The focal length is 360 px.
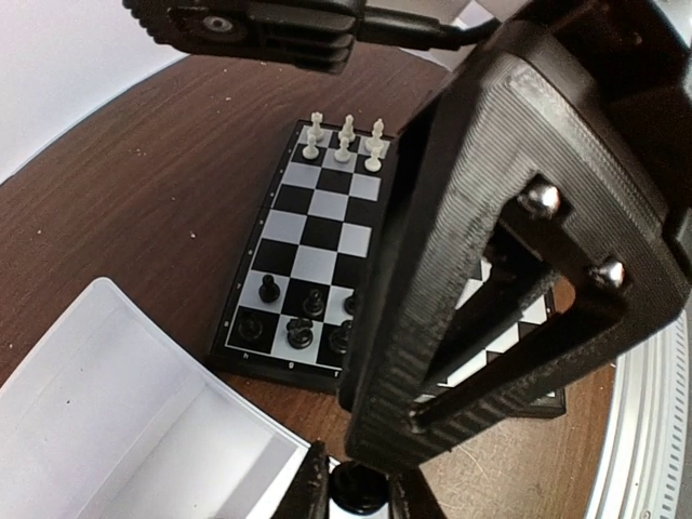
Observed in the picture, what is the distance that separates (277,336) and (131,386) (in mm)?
117

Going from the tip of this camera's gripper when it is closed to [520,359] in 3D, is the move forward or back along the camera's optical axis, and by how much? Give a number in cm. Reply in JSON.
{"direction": "back", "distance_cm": 2.3}

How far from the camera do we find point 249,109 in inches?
16.10

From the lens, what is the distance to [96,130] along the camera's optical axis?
0.360m

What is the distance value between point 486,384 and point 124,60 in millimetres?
591

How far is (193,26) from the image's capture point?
0.070 meters

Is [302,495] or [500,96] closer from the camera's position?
[500,96]

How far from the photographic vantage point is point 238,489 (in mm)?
197

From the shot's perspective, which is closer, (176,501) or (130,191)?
(176,501)

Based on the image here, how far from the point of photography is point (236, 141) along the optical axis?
1.224 feet

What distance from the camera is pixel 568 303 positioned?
0.321 metres

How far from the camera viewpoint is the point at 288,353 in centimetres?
24.1

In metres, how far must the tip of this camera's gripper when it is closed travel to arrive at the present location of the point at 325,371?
0.148

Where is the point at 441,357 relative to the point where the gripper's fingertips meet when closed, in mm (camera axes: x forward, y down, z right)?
(7, -28, 24)

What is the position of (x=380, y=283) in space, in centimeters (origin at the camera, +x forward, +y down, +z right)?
(9.1, 0.3, 0.6)

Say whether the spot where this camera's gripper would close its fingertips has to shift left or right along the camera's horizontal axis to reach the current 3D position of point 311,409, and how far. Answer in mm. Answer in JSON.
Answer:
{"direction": "left", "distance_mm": 31}

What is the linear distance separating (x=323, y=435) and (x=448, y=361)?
16.3cm

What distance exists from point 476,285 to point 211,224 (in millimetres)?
238

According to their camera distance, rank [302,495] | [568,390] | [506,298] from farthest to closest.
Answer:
[568,390]
[506,298]
[302,495]

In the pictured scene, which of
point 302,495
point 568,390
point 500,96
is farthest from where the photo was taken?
point 568,390

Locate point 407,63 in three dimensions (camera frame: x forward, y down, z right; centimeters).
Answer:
(54.2, -34.8, 8.7)

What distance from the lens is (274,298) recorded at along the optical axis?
26.0cm

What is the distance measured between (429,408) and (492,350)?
0.216 m

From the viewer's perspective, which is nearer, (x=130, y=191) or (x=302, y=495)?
(x=302, y=495)

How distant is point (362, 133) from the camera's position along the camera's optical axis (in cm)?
38.3

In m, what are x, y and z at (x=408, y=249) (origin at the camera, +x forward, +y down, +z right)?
(0.060, -0.003, 0.009)

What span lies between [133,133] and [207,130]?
0.317 ft
